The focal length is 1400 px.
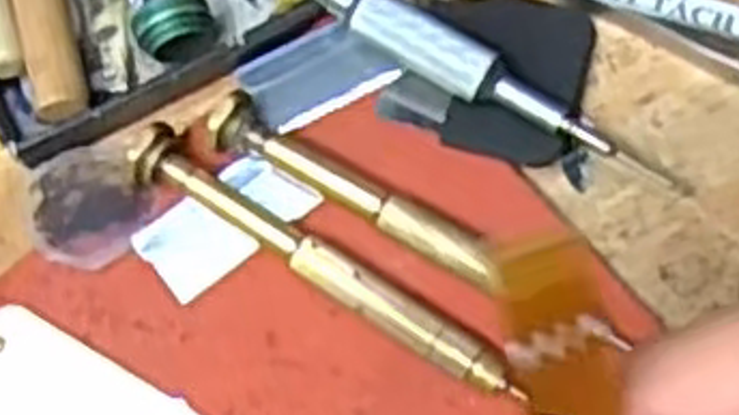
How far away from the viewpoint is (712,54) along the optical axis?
30.2 centimetres

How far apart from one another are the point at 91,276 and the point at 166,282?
16 millimetres

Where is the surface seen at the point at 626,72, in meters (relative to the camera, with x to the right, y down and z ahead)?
(0.056, -0.030, 0.304)

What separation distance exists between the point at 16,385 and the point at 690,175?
0.148m

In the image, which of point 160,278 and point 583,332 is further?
point 160,278

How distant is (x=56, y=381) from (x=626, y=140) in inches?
5.13

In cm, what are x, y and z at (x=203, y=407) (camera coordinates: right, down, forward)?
(-3.4, 4.1, 29.0)

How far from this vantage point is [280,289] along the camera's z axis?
298 millimetres

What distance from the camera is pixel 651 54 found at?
304 millimetres

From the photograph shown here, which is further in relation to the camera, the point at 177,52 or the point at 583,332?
the point at 177,52

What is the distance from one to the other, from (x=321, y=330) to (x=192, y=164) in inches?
1.75

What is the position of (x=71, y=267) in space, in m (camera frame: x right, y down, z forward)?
(-0.063, 0.013, 0.300)

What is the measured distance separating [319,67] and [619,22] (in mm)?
68

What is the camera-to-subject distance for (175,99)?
0.308m

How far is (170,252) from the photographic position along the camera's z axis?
302mm

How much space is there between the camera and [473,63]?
29.1 cm

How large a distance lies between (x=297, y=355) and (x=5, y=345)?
0.201ft

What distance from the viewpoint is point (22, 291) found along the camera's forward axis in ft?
0.991

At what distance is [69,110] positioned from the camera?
0.989ft

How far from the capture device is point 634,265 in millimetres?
293
